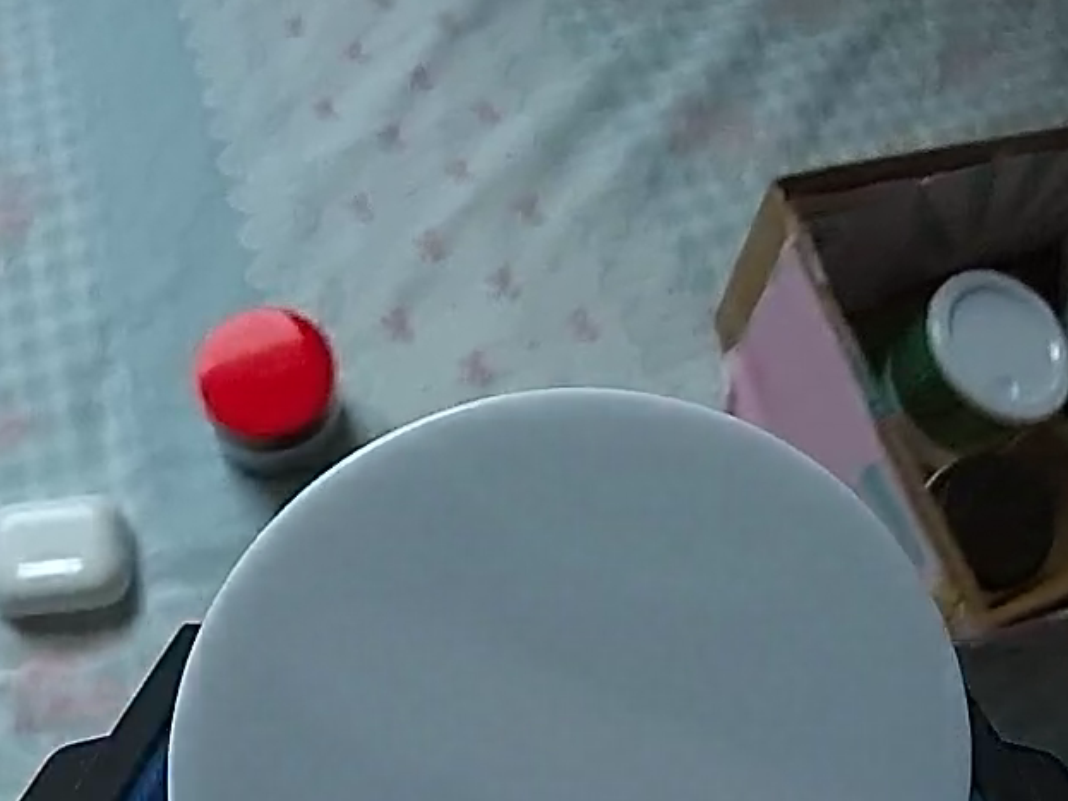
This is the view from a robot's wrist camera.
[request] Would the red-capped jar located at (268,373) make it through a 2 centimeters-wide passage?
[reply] No
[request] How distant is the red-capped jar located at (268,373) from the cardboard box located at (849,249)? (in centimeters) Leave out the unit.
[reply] 23
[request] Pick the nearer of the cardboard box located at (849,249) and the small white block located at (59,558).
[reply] small white block
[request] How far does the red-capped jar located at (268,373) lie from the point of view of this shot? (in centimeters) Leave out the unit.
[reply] 38
